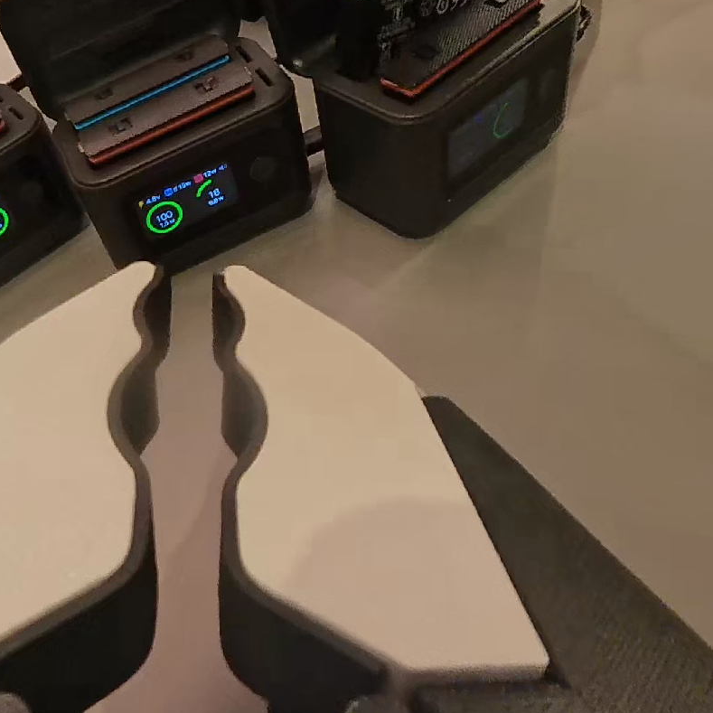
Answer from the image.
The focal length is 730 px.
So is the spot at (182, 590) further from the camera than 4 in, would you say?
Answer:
Yep
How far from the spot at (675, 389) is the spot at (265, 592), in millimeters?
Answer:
165 mm or so.
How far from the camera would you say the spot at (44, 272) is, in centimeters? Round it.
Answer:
The camera is 26 cm from the spot at (44, 272).
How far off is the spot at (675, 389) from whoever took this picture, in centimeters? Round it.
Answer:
21 cm or so.
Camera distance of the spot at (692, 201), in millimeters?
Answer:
I'd estimate 247 mm.
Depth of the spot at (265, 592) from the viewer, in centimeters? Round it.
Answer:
Estimated at 7 cm.
